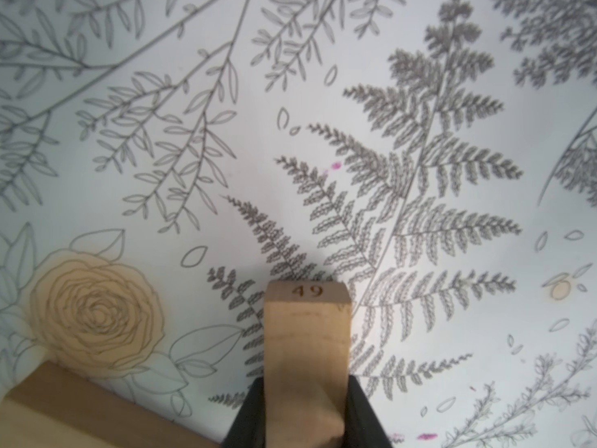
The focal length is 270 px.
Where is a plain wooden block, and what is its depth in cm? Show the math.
Pixel: (306, 307)
Edges: (264, 380), (347, 380)
Apparent size = 347 - 264 = 83 px
True size ≈ 2.5 cm
Depth = focal length * true size / apparent size = 270 * 2.5 / 83 = 8.1 cm
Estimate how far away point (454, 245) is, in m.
0.091
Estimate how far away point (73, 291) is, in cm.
8.3
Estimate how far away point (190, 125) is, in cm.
7.4
